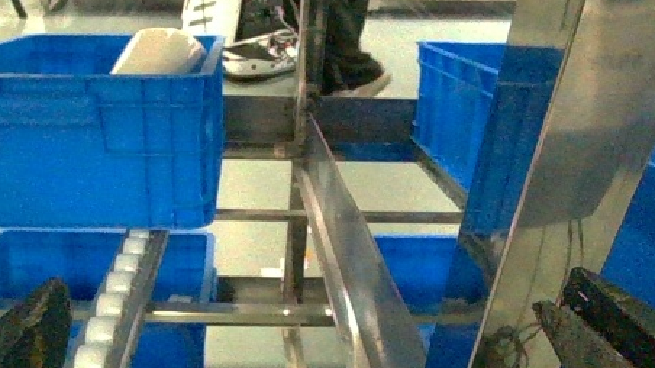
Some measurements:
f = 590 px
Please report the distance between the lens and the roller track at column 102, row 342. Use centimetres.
44.8

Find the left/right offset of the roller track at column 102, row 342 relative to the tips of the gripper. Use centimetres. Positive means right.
-13.2

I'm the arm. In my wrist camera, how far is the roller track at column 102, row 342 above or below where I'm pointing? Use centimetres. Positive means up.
-27.3

